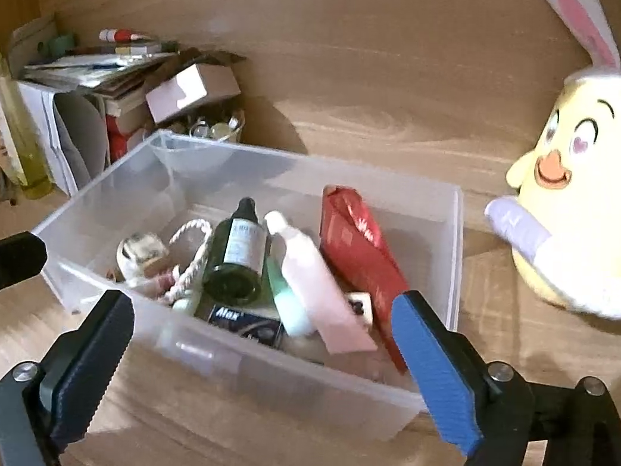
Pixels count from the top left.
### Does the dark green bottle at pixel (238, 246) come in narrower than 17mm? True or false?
False.

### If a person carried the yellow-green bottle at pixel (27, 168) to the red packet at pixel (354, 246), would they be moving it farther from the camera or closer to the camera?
Closer.

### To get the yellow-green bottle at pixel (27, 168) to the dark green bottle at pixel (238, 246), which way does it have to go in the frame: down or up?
Down.

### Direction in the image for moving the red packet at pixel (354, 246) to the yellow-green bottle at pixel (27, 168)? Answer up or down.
Up.

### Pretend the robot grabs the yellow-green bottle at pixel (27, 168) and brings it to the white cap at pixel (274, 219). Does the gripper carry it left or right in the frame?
Right.

